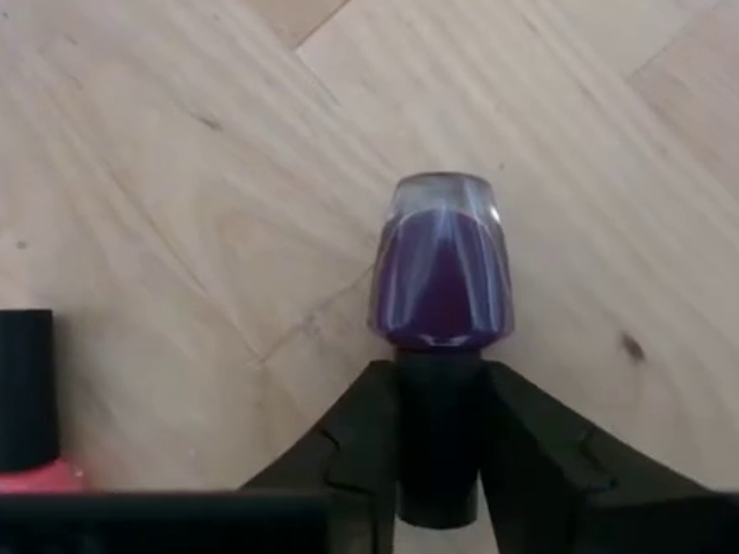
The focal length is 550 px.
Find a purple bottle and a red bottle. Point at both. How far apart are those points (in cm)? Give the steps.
Purple bottle: at (439, 271), depth ≈ 8.8 cm
Red bottle: at (7, 423), depth ≈ 9.6 cm
Gap across the image ≈ 8.0 cm
Depth gap = 9.6 − 8.8 = 0.8 cm
Total distance = √(gap across the image² + depth gap²) = √(8.0² + 0.8²) = 8.0 cm
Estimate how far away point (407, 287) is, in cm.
8.9
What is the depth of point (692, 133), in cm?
8.9
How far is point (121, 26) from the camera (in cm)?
10.3
